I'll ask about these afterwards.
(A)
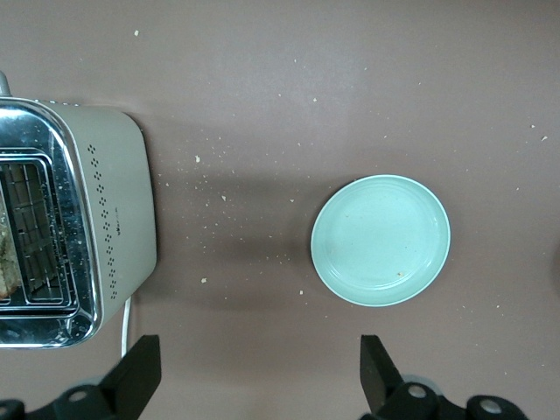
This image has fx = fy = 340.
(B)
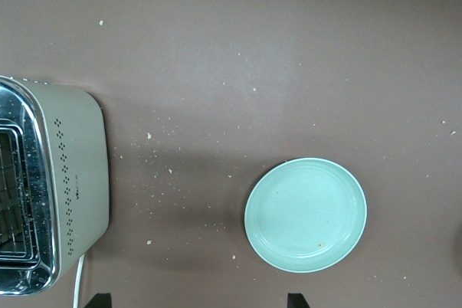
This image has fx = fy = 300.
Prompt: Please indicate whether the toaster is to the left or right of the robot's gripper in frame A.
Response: Left.

